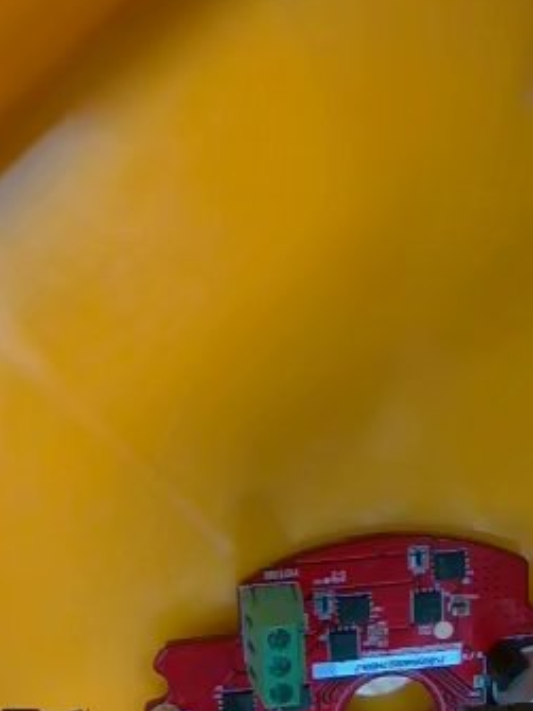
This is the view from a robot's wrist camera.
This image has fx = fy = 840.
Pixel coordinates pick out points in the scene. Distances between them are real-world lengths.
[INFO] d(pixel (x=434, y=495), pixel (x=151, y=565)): 2.1 inches.
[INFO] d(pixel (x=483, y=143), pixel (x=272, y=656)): 3.6 inches.
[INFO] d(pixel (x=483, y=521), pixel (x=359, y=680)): 1.5 inches.
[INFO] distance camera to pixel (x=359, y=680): 6.1 inches.
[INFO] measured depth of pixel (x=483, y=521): 6.0 inches.
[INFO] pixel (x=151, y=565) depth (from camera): 5.9 inches.
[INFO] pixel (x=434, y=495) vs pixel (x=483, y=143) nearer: Pixel (x=483, y=143).
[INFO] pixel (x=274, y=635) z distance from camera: 5.6 inches.
